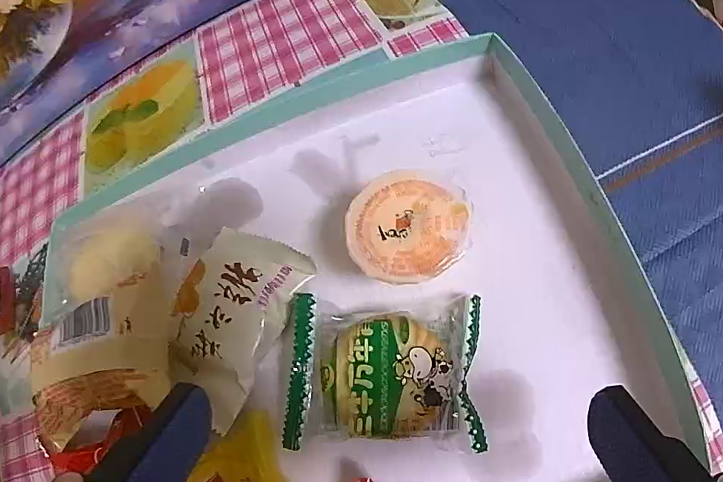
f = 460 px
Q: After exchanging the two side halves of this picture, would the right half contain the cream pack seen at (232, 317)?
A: yes
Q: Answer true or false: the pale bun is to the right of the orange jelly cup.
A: false
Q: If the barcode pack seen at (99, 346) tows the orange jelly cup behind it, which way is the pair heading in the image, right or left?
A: left
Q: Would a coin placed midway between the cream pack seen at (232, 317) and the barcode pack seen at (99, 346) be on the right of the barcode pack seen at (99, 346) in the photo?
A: yes
